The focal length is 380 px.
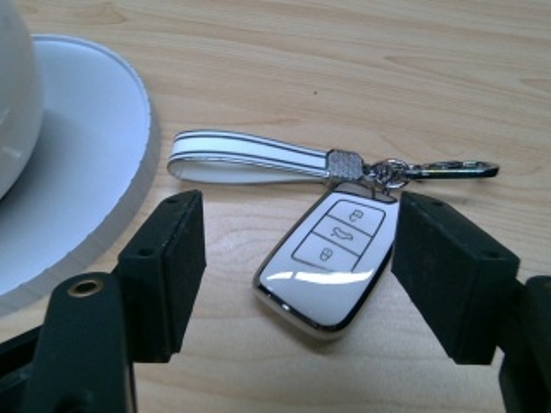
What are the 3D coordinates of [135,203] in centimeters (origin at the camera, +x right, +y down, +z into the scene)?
(-6.4, -0.1, 16.9)

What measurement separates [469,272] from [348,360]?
81mm

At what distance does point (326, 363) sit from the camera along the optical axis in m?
0.14

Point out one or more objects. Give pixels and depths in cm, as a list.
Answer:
- key fob [331,253]: 14.3 cm
- white strap [250,157]: 16.5 cm
- metal clip [445,171]: 17.0 cm

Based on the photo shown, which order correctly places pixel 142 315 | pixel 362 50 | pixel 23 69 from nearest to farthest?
pixel 142 315, pixel 23 69, pixel 362 50

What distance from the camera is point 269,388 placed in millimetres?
135

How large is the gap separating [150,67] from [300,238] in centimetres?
14.8

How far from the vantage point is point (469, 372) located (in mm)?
136

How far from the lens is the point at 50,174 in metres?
0.17

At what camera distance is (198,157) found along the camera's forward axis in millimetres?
164

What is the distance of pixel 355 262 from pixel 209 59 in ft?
0.51

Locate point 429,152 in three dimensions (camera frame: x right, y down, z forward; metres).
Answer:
(0.077, -0.027, 0.187)

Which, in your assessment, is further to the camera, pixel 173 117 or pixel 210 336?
pixel 173 117

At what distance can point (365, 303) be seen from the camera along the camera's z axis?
0.489 feet

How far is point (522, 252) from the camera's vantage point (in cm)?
15.9

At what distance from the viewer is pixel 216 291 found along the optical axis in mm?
153

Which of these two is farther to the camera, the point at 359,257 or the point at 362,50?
the point at 362,50

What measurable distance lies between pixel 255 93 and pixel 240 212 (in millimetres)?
76
